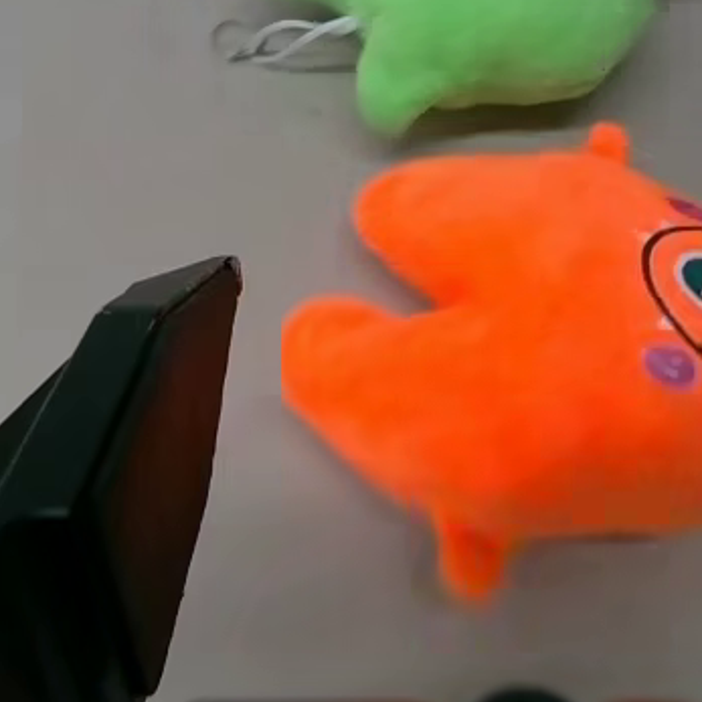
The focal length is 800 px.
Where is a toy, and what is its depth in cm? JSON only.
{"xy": [561, 399], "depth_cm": 14.6}
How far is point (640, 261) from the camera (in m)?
0.159
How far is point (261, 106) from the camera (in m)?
0.228
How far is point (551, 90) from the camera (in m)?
0.215
